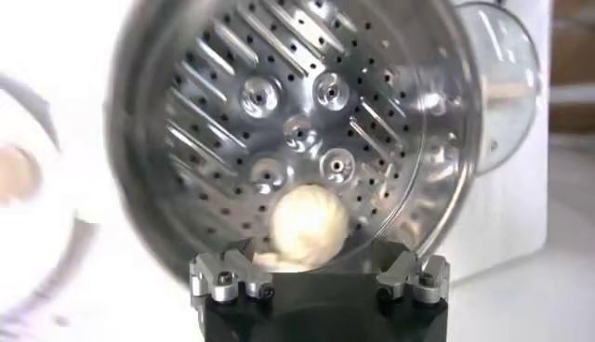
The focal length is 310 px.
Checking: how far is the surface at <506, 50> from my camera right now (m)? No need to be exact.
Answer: about 0.52 m
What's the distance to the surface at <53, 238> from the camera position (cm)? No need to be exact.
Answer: about 37 cm
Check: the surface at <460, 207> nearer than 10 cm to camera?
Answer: no
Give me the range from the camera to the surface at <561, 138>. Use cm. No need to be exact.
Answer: about 126 cm
